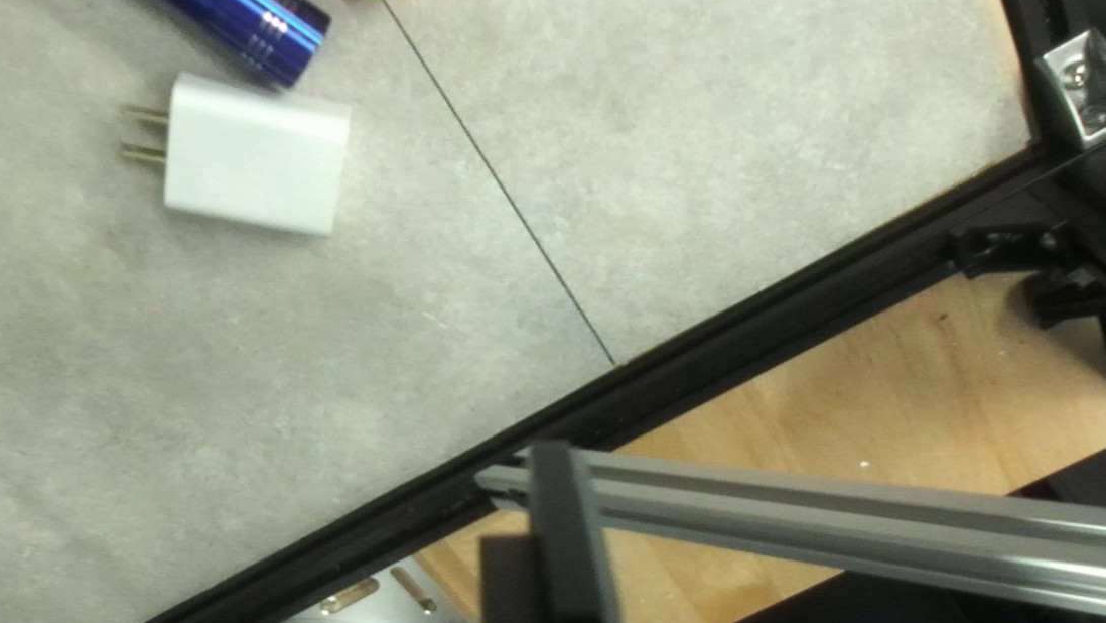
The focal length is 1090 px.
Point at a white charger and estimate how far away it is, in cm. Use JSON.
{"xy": [250, 157], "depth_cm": 32.5}
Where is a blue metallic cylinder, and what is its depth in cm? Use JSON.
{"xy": [243, 2], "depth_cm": 30.5}
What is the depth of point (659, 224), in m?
0.374
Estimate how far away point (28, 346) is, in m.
0.383
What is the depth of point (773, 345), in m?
0.385
